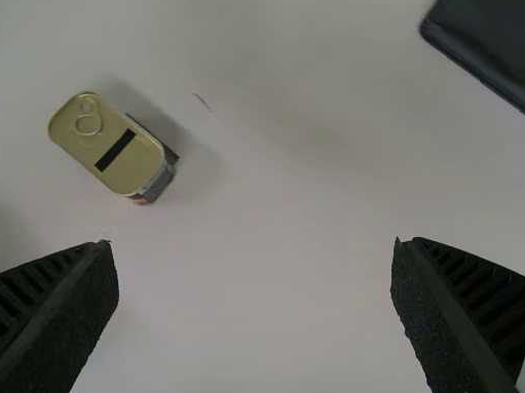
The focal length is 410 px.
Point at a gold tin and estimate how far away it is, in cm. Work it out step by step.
Pixel: (101, 138)
Opposite edges: (63, 105), (163, 189)
Apparent size = √((163 - 63)² + (189 - 105)²) = 131 px
Actual size ≈ 10.7 cm
Depth = focal length · actual size / apparent size = 410 · 10.7 / 131 = 33.5 cm
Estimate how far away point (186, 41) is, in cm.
40.0
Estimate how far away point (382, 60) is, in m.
0.405
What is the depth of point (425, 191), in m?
0.385
